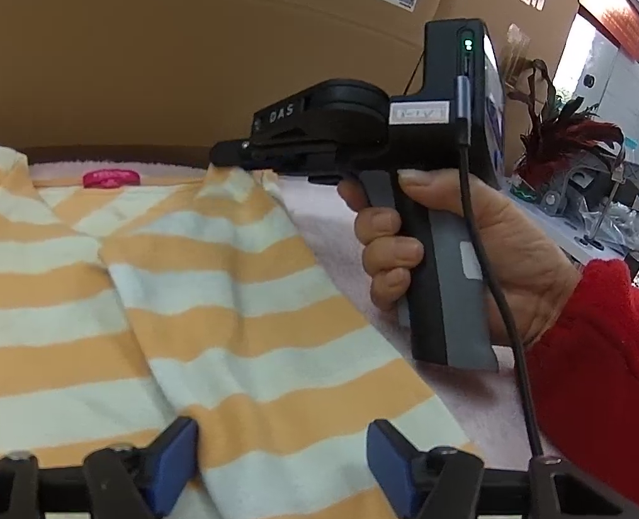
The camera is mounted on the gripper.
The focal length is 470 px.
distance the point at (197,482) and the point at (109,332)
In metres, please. 0.079 metres
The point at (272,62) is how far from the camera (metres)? 0.379 metres
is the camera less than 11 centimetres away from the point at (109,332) no
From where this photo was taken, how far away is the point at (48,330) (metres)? 0.173 metres
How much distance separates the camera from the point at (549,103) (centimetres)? 59.1 centimetres
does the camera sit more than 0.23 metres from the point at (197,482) no
